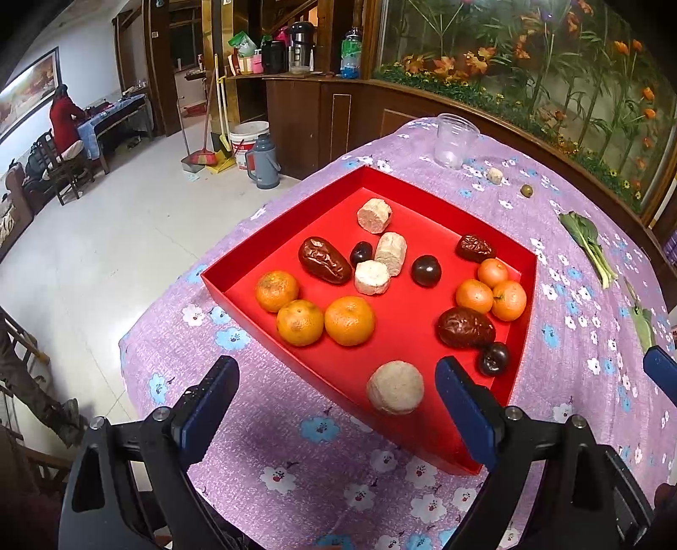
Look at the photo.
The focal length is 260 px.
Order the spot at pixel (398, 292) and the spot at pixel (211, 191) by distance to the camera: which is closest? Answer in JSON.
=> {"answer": "spot at pixel (398, 292)"}
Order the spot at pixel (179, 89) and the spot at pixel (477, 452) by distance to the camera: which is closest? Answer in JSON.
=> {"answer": "spot at pixel (477, 452)"}
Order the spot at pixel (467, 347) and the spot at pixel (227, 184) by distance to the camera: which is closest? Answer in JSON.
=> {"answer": "spot at pixel (467, 347)"}
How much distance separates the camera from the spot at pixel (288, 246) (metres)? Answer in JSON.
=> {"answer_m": 0.247}
